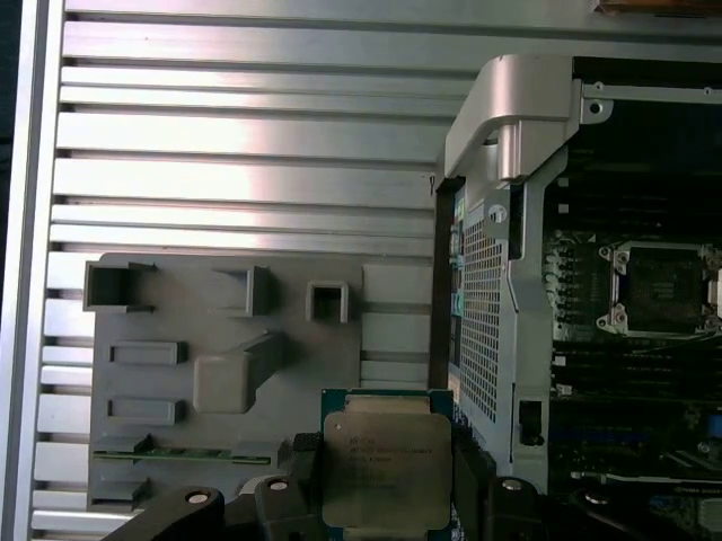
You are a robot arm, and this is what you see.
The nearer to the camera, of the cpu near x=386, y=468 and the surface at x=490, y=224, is the cpu near x=386, y=468.
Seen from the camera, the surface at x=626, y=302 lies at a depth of 34.5 centimeters.
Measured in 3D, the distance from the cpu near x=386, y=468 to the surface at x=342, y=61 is 33.9 centimeters.
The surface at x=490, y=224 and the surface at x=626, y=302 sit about 19.9 centimeters from each other.
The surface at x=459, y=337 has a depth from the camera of 31.9 centimeters.
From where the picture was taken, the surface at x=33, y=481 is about 37.0 centimeters away.
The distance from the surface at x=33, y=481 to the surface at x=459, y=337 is 37.0 centimeters.
